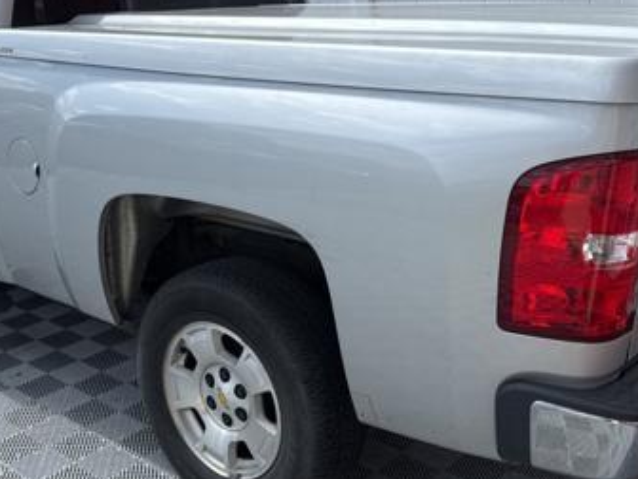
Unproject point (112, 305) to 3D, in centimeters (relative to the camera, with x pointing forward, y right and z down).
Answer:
(300, -73, 23)

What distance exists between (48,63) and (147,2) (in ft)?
2.77

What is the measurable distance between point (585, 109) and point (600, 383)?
25.6 inches

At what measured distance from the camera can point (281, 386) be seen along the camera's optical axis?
99.0 inches

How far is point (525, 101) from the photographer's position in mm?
1929

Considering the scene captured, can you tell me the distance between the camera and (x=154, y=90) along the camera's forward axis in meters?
2.56

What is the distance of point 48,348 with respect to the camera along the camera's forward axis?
411cm

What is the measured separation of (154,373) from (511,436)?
1.27m

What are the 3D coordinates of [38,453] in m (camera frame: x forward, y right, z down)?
(3.22, -1.07, 0.82)

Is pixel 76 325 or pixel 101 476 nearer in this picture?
pixel 101 476

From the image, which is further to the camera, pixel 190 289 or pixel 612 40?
pixel 190 289

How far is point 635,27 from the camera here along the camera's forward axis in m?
2.29

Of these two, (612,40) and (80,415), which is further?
(80,415)

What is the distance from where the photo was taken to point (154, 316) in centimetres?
281

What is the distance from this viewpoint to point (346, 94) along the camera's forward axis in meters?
2.18

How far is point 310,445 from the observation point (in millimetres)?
2505

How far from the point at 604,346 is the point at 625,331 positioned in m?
0.07

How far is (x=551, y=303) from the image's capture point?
78.4 inches

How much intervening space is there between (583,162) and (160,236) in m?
1.58

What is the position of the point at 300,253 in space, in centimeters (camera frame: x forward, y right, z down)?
(274, -6, 4)

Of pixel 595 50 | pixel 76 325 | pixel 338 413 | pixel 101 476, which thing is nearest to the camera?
pixel 595 50

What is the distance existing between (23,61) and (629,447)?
2.25 metres

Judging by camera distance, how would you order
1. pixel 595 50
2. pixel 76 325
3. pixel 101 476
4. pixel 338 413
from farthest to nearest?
pixel 76 325, pixel 101 476, pixel 338 413, pixel 595 50
